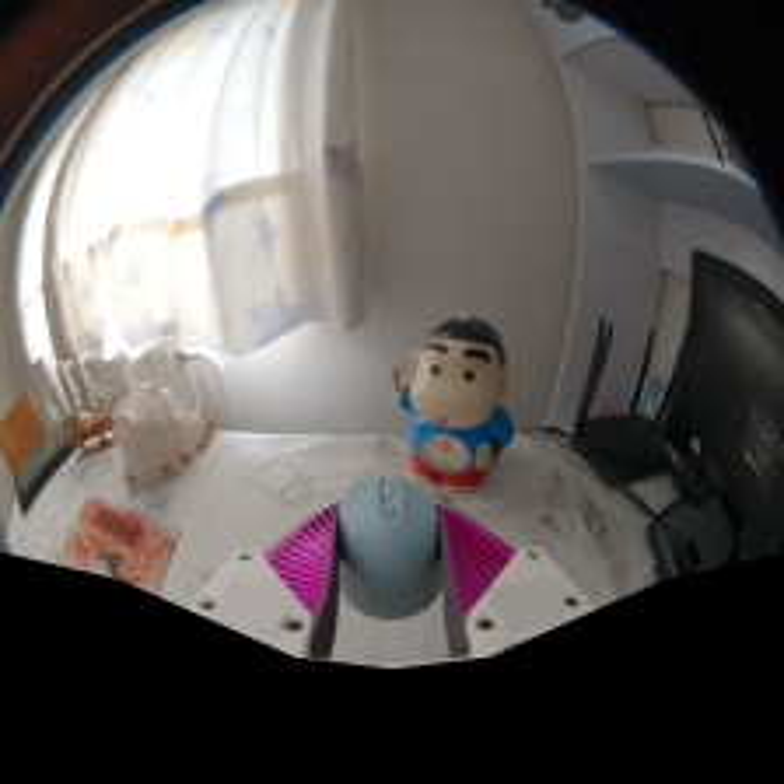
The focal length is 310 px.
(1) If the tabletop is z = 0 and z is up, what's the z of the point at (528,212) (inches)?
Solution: about 15 in
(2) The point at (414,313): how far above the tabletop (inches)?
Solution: about 5 in
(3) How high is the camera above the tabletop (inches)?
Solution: about 13 in
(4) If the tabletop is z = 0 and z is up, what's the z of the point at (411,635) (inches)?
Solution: about 0 in
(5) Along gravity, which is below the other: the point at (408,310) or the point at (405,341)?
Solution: the point at (405,341)
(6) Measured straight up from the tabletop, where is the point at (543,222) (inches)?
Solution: about 14 in
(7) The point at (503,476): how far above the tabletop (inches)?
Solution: about 0 in
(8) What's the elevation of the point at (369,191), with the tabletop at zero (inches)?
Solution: about 16 in
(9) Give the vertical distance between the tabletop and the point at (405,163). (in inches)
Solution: about 18 in
